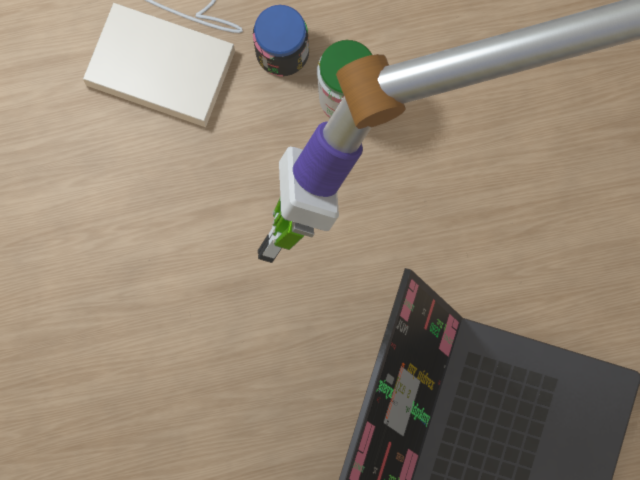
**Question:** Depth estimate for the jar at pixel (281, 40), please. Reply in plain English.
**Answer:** From the viewpoint of this photo, the jar at pixel (281, 40) is 2.48 meters away.

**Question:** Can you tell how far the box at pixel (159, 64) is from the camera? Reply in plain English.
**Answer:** Looking through the camera, the box at pixel (159, 64) is about 2.55 meters away.

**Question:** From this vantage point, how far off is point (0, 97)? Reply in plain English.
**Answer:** Along the camera's viewing axis, point (0, 97) is 2.57 meters out.

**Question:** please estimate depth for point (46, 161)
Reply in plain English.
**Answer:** The z-distance from the camera to point (46, 161) is 2.55 meters.

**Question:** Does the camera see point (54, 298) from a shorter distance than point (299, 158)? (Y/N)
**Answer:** N

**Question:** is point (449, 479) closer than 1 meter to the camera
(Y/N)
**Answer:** N

